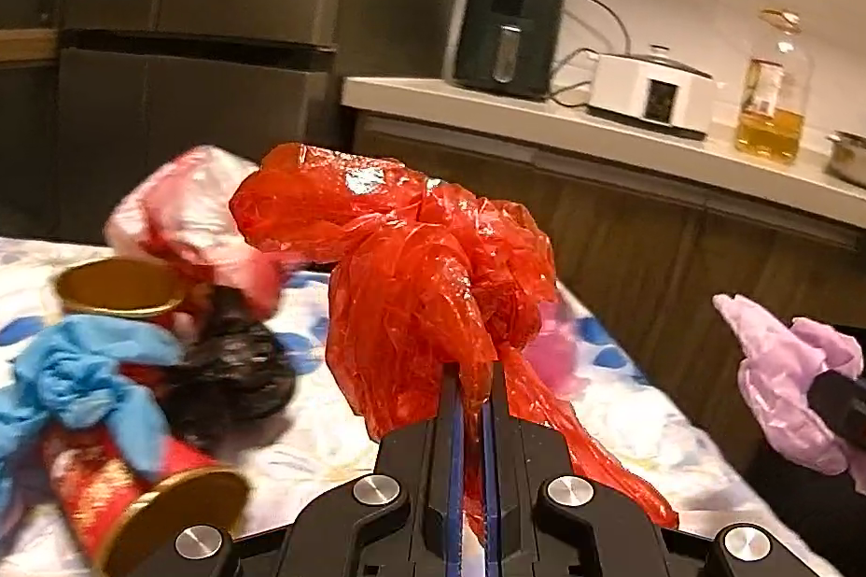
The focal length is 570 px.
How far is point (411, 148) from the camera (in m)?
0.956
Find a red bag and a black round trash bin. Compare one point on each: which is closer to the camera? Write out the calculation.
Red bag: at (440, 275), depth ≈ 12.5 cm
Black round trash bin: at (830, 512), depth ≈ 27.9 cm
Compare the depths: 12.5 < 27.9
Closer to the camera: red bag
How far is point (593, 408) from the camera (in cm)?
39.4
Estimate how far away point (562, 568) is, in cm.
6.9
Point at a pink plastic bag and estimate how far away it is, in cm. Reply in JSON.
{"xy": [176, 217], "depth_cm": 26.2}
